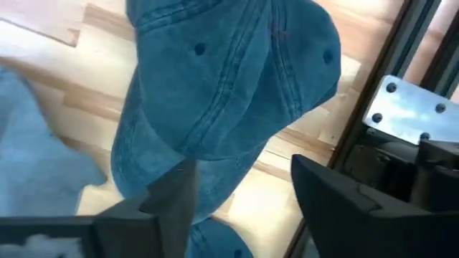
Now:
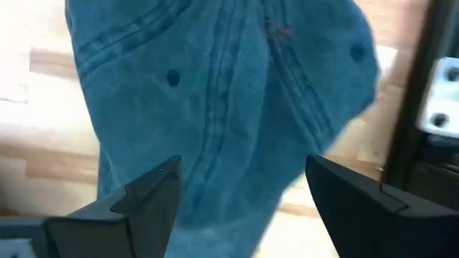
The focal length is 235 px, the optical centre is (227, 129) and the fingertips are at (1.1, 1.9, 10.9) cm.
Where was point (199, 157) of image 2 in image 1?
[208, 106]
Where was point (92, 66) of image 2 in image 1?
[148, 28]
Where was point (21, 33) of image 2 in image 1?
out of view
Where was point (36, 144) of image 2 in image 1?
[76, 80]
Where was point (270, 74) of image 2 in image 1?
[268, 59]
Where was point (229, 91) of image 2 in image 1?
[240, 64]
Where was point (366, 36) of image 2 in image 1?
[335, 47]
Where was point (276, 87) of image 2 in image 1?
[270, 68]
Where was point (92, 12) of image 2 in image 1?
out of view
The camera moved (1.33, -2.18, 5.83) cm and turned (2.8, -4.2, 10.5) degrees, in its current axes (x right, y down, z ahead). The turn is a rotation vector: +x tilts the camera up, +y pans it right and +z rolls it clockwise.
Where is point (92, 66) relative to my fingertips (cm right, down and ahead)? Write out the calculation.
Match in image 1: (148, 28)
Lens distortion: small
Corrected for the turn = (148, 28) rotated by (-2.8, 4.2, -10.5) degrees = (153, 57)
Parallax in x = 153 - 92 = 61 px
Pixels from centre = 153 - 227 = -74 px
Depth = (focal length * move right - pixels from centre * move ahead) / parallax = (235 * 1.33 - (-74) * 5.83) / 61 = (312.55 - (-431.42)) / 61 = 743.97 / 61 = 12.2 cm
Right of the camera = (x - centre x) * depth / focal length = (92 - 227) * 12.2 / 235 = -7.0 cm
Down from the camera = (y - centre y) * depth / focal length = (66 - 129) * 12.2 / 235 = -3.3 cm
Offset = (right, down, depth) - fingertips = (-7.0, -3.3, 12.2) - (1.1, 1.9, 10.9) = (-8.1, -5.2, 1.3) cm
Between the fingers? no
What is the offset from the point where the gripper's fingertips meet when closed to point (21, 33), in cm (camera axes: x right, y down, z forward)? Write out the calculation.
Match in image 1: out of view, so can't triangulate
Depth by eye: about 17.1 cm
Right of the camera: about -15.3 cm
Down from the camera: about -7.1 cm
Offset = (right, down, depth) - fingertips = (-15.3, -7.1, 17.1) - (1.1, 1.9, 10.9) = (-16.4, -9.0, 6.2) cm
Between the fingers? no
